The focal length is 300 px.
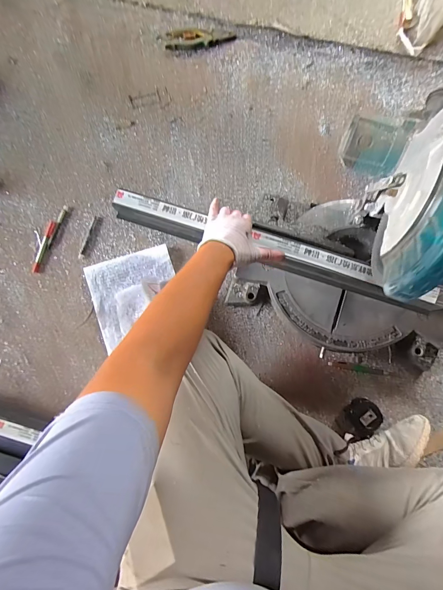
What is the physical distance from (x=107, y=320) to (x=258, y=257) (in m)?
0.407

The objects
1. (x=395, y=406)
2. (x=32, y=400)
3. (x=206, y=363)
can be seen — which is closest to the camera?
(x=206, y=363)

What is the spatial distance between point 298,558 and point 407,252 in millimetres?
414

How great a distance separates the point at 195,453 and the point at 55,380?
1.650ft

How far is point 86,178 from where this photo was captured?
80.8 cm

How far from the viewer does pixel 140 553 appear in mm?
370

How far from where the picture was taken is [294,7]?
2.803 feet

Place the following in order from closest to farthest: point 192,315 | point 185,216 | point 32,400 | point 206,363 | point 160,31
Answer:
point 192,315, point 206,363, point 185,216, point 32,400, point 160,31

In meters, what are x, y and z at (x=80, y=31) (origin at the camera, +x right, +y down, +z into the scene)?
(-0.404, -0.758, 0.868)

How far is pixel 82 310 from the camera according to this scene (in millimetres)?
754

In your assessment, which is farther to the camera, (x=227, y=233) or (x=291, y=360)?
(x=291, y=360)

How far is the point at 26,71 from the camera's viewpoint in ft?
2.863

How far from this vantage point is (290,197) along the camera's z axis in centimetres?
76.8

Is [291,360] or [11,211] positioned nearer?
[291,360]

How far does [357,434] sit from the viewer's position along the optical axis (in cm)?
65.0

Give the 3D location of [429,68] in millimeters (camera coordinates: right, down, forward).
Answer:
(544, -591, 788)

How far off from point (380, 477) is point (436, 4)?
3.743ft

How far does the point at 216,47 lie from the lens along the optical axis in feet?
2.749

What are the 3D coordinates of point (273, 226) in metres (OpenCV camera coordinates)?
(0.109, -0.143, 0.627)

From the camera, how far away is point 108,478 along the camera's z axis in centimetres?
20.5

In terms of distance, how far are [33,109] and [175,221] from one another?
62.3 cm

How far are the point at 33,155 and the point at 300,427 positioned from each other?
3.182 feet
